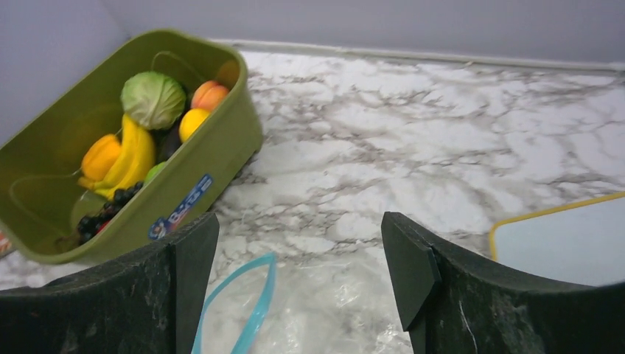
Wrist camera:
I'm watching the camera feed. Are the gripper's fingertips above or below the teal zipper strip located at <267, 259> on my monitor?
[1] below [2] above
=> 2
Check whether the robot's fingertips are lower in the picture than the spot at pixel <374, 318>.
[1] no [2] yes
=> 1
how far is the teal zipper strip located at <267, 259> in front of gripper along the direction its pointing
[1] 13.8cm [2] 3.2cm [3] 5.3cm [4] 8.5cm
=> 1
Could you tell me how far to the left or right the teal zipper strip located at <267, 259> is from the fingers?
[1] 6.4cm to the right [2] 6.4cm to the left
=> 2
